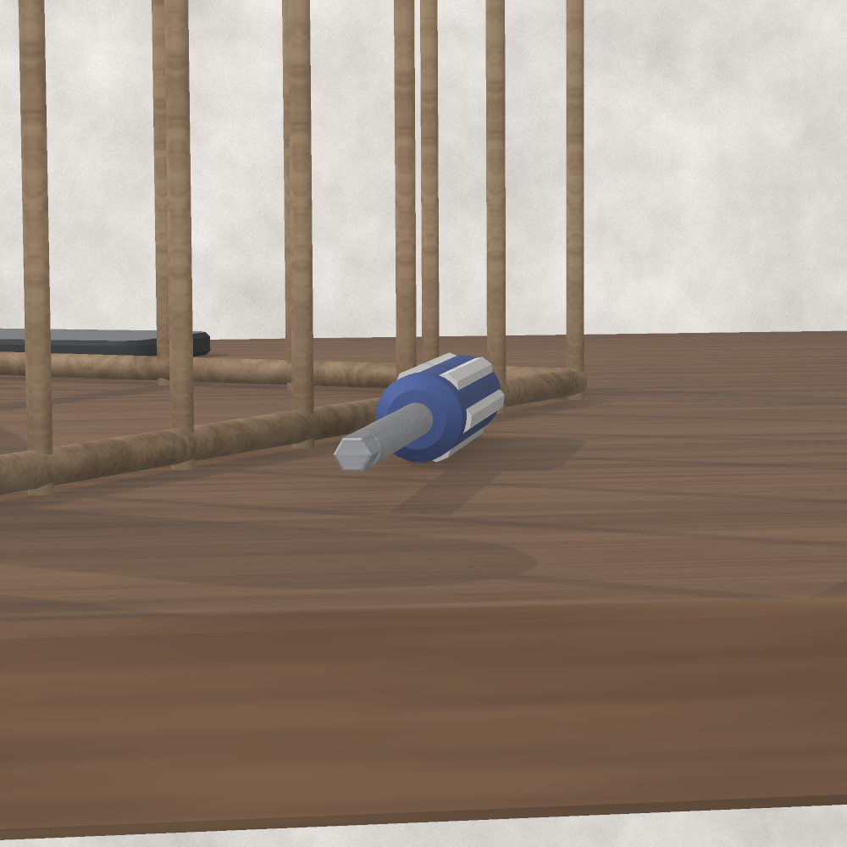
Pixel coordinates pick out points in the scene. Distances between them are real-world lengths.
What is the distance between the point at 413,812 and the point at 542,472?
0.18 m

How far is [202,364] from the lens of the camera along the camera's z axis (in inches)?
30.27

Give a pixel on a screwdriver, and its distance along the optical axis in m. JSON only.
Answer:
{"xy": [427, 413], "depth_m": 0.533}

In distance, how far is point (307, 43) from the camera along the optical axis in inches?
22.59

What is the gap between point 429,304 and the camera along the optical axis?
733 millimetres

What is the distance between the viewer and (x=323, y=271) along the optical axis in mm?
1201

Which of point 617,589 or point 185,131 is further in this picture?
point 185,131

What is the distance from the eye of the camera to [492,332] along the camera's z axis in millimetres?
668

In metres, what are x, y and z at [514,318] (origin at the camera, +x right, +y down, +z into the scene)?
(0.043, -0.050, 1.217)

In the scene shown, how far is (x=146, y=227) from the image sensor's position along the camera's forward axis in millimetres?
1187

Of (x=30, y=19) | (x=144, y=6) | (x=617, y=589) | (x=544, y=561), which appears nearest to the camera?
(x=617, y=589)

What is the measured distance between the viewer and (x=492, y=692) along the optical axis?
35.5 cm

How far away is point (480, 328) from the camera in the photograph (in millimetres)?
1215

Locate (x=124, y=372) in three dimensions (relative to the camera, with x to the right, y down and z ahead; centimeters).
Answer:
(-9.1, -1.6, 78.2)

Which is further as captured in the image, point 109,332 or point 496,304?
point 109,332

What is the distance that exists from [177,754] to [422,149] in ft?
1.32

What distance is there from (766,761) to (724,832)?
35.88 inches

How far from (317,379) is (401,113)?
14.8 centimetres
